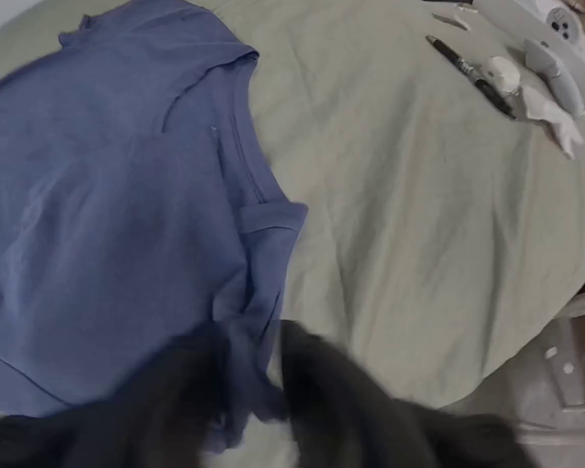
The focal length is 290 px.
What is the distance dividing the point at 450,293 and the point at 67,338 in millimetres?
241

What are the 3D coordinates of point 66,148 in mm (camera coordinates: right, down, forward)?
(-207, -77, 204)

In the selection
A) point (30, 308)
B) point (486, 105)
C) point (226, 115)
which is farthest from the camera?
point (486, 105)

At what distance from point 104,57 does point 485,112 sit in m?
0.444

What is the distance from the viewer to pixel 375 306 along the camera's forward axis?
165mm

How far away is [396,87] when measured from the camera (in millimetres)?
240

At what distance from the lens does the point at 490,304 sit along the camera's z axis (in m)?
0.166

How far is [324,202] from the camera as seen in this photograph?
19.0cm

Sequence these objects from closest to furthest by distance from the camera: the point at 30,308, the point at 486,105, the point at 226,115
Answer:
1. the point at 30,308
2. the point at 226,115
3. the point at 486,105

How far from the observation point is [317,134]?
0.213m

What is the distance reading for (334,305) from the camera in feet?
0.541

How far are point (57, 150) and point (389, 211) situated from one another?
0.291 metres

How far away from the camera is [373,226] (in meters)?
0.184

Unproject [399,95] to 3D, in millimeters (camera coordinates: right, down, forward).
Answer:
(102, -121, 236)

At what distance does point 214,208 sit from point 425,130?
0.598 ft

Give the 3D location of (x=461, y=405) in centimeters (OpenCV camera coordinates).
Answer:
(10.7, 10.5, 14.2)

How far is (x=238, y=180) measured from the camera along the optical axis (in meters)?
0.192

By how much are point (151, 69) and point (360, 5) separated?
0.290 m

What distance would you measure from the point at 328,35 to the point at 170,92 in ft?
0.613

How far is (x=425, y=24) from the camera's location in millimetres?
300

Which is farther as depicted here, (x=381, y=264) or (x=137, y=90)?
(x=137, y=90)

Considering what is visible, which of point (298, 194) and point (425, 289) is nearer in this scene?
point (425, 289)

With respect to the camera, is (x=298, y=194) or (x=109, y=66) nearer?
(x=298, y=194)
